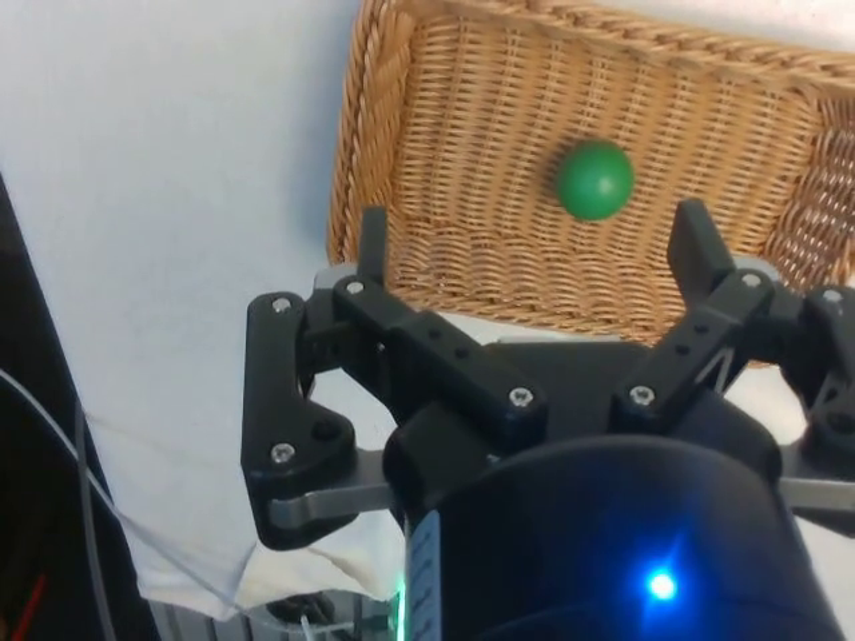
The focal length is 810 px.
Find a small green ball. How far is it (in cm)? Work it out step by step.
Location: (595, 179)
Opposite edges: (595, 140), (595, 219)
Apparent size = 219 − 140 = 79 px
Physical size ≈ 4.4 cm
Depth = focal length × physical size ÷ apparent size = 810 × 4.4 ÷ 79 = 45.1 cm
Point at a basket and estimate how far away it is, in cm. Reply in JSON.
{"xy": [470, 94], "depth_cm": 45.6}
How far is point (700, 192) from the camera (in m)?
0.492
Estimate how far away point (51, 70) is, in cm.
47.3
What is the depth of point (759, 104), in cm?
45.6
